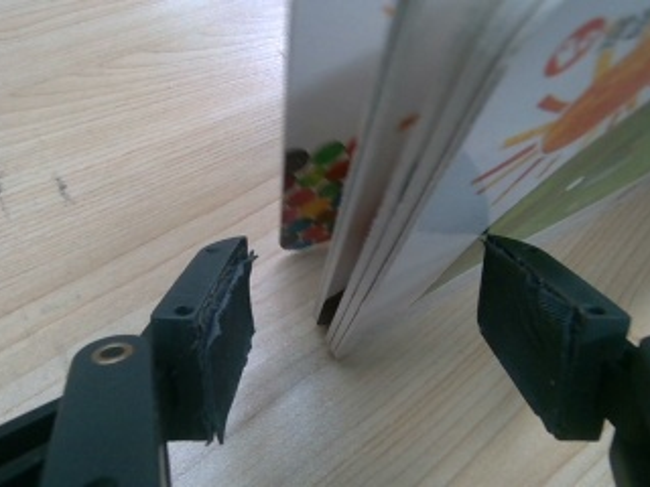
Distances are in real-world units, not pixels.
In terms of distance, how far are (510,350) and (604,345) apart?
22mm

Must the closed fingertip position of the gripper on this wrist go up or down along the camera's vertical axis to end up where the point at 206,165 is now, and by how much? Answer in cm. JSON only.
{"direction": "up", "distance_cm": 4.0}

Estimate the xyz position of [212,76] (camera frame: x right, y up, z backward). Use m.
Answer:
(-0.055, 0.082, -0.214)

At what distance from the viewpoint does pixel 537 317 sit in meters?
0.079

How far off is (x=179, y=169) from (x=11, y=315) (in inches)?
3.14

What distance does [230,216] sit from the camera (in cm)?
17.2

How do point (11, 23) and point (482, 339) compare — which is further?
point (11, 23)

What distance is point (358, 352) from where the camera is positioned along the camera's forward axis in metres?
0.148

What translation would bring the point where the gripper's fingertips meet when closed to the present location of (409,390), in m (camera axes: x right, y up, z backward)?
(0.019, -0.040, -0.030)

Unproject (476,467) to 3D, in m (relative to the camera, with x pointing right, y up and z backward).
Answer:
(0.046, -0.068, -0.133)

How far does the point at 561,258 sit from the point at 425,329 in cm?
6.7

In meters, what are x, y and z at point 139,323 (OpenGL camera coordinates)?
(-0.062, -0.027, -0.146)

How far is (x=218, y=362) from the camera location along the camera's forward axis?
0.261ft

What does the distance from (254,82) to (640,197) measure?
185 millimetres

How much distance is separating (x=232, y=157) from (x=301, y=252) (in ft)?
0.181

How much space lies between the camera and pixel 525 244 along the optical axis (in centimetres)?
9.1

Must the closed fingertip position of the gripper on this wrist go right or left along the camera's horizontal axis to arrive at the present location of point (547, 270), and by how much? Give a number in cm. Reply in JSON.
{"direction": "right", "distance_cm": 3.2}

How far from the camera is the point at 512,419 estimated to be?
0.142m

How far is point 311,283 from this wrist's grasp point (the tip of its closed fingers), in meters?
0.049

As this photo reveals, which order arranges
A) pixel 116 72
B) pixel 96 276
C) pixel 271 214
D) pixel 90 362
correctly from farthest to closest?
pixel 116 72 > pixel 271 214 > pixel 96 276 > pixel 90 362

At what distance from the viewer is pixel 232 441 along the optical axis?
0.428 ft

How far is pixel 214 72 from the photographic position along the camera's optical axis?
215 mm

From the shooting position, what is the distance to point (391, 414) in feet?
0.456

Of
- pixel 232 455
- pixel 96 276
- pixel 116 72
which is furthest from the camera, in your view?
pixel 116 72

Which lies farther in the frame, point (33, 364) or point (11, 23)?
point (11, 23)

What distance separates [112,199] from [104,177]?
13 mm

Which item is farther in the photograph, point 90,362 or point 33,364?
point 33,364
